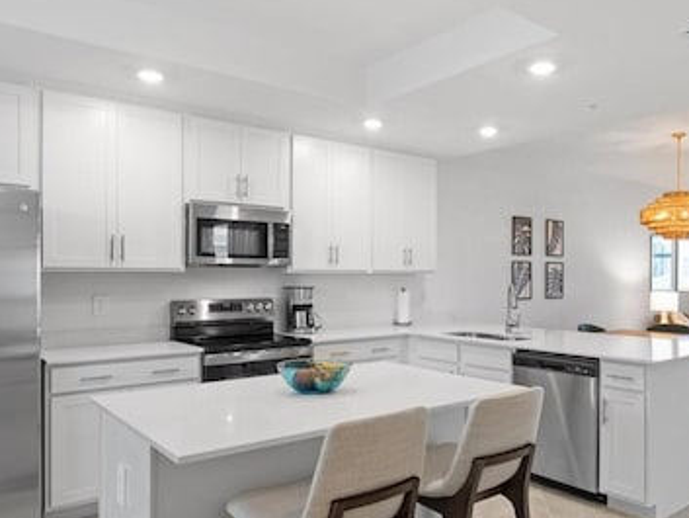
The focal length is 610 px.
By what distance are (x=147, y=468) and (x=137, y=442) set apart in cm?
13

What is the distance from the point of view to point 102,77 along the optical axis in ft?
11.1

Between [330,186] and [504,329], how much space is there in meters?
1.84

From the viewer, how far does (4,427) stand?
306 centimetres

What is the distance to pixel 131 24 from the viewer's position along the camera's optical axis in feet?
9.94

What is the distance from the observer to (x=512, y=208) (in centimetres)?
616

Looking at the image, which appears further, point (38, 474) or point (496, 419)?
point (38, 474)

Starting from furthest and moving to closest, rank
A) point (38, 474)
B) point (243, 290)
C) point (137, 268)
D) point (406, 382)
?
point (243, 290)
point (137, 268)
point (38, 474)
point (406, 382)

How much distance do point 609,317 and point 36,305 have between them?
6363 mm

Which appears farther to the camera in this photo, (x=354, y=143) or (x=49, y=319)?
(x=354, y=143)

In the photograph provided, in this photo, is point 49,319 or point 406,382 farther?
point 49,319

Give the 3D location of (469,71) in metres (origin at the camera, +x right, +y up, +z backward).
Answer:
(0.66, 0.98, -3.16)

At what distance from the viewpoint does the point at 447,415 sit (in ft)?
8.18

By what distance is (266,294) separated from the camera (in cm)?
462

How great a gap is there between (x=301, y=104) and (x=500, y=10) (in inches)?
53.2

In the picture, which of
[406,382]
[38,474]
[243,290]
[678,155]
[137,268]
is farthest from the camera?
[678,155]

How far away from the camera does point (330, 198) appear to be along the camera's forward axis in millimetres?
4621

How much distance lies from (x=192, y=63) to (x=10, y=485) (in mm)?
2240

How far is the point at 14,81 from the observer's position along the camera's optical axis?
3436 millimetres

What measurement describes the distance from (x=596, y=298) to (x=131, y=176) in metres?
5.54

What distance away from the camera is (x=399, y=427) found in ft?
5.26

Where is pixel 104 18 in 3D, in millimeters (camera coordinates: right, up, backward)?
(-1089, 1102, -2958)

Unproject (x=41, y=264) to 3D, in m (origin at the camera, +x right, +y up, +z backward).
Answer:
(-1.59, -0.04, -3.41)
